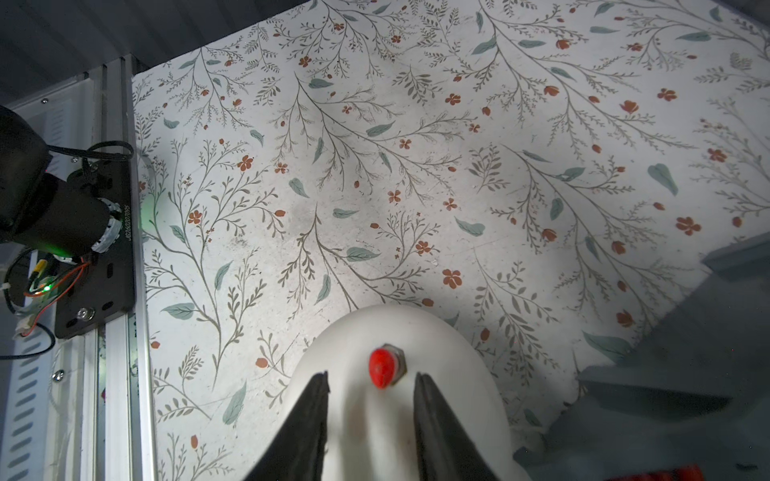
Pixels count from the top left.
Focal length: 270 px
Looking down the gripper's axis, how far ahead of the tips is the red sleeve, in cm?

0.8 centimetres.

teleop check: sideways distance from claw to the red sleeve, in cm?

0.2 centimetres right.

